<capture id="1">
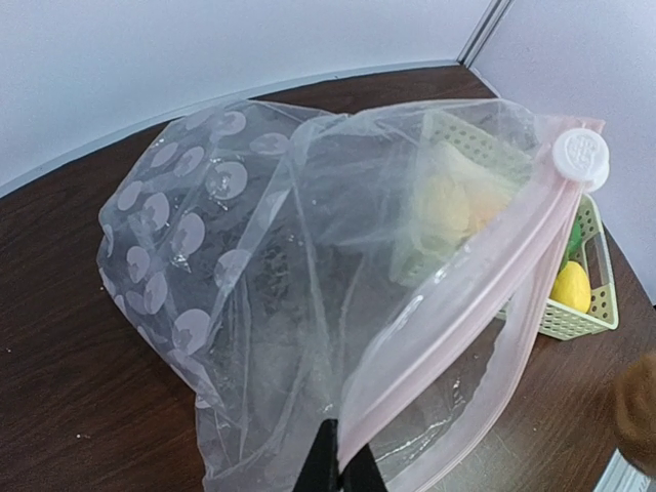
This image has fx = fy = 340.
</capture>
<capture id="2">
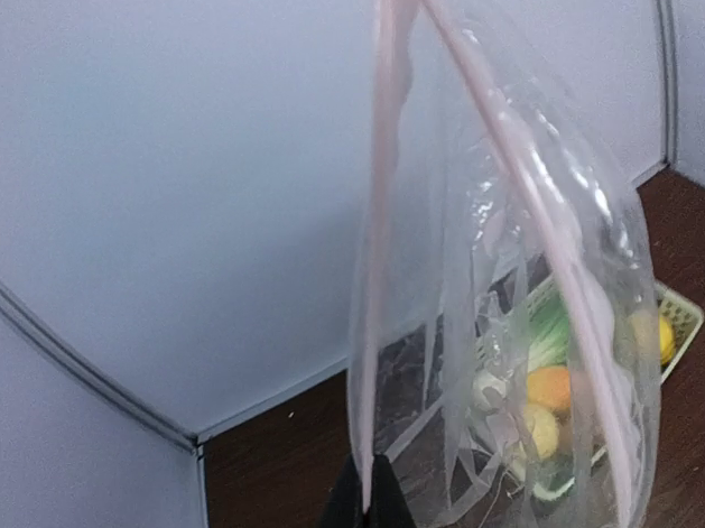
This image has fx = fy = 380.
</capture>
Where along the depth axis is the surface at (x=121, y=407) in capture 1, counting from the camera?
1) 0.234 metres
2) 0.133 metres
1) 0.234 metres
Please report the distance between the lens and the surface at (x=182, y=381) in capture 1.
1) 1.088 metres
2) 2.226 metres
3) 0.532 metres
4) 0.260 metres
4) 0.260 metres
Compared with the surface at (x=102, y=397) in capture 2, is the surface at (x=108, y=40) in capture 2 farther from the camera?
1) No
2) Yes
1) No
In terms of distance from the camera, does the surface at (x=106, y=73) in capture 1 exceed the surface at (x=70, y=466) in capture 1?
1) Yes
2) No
1) Yes
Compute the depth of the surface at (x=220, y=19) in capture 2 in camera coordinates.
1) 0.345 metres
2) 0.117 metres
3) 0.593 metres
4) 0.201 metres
1) 0.345 metres
